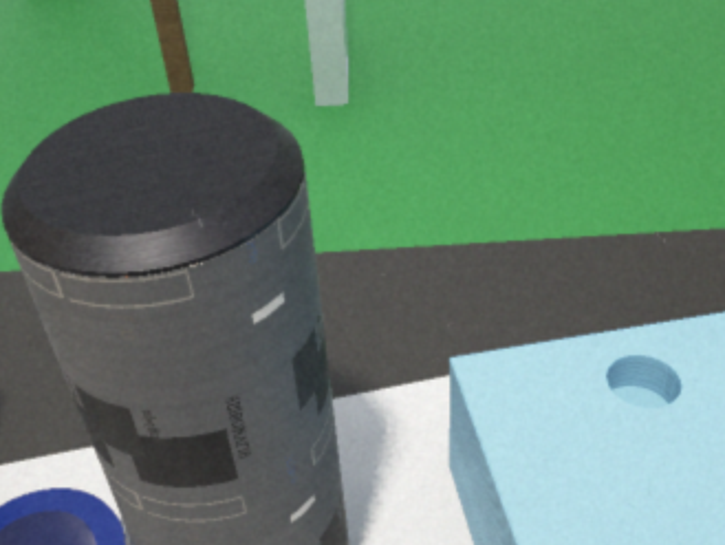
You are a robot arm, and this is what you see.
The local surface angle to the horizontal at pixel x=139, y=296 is 90 degrees.
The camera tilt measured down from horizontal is 40 degrees.
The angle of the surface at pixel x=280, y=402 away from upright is 0 degrees.
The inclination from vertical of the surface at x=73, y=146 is 90 degrees.
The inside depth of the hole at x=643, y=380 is 1.2 centimetres.
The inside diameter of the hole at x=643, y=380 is 1.8 centimetres.
